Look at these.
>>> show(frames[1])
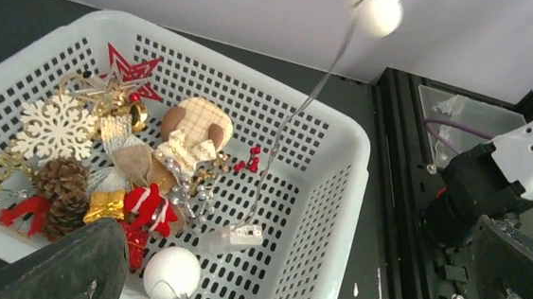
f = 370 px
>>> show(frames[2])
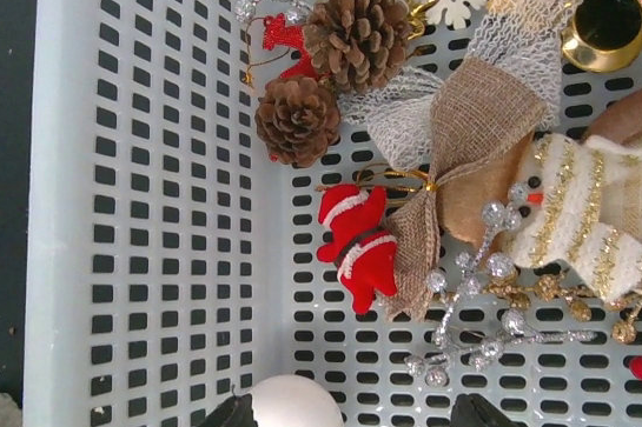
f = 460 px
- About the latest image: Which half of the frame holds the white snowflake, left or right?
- right
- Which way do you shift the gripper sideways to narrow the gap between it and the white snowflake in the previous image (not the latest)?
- left
